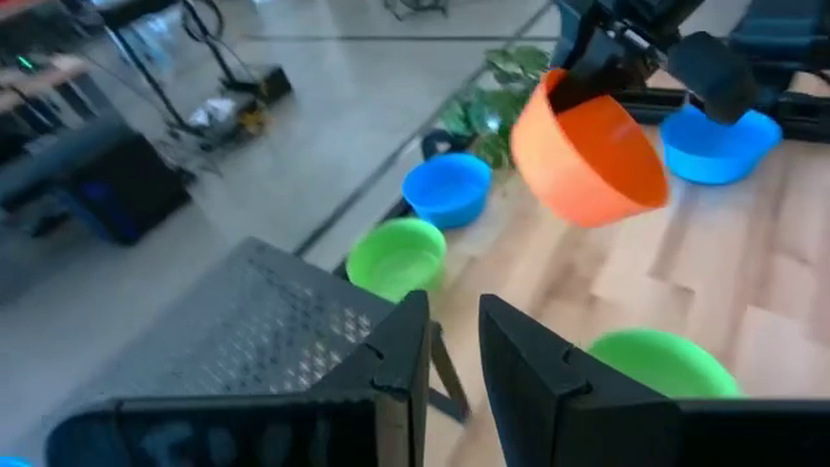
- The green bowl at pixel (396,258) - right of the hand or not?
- No
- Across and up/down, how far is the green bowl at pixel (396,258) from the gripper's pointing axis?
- 4.1 cm left, then 15.7 cm down
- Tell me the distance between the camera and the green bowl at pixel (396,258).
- 54.5 cm
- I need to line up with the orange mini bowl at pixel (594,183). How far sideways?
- 9.5 cm right
